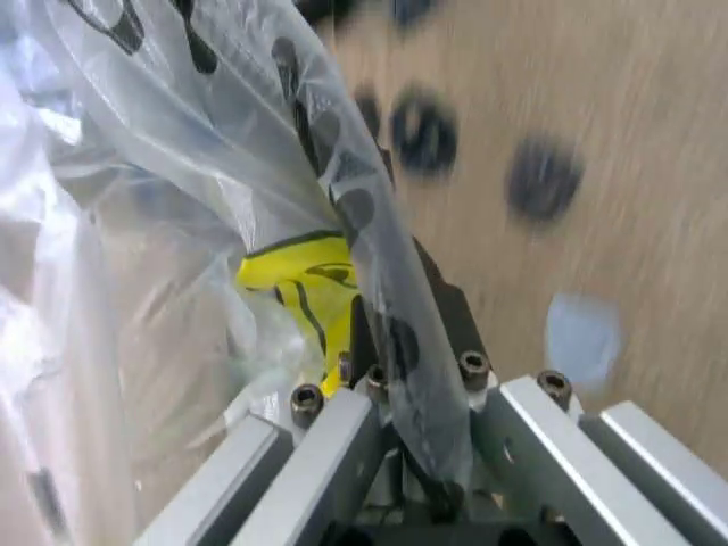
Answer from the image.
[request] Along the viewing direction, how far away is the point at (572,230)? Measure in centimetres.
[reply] The camera is 31.1 cm from the point at (572,230).
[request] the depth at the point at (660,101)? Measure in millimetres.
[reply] Approximately 301 mm.
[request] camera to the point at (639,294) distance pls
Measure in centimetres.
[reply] Roughly 28.4 cm from the viewpoint.
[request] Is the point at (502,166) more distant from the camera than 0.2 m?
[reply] Yes
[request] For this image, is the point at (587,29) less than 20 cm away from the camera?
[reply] No
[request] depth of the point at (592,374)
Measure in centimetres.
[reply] The depth is 28.4 cm.
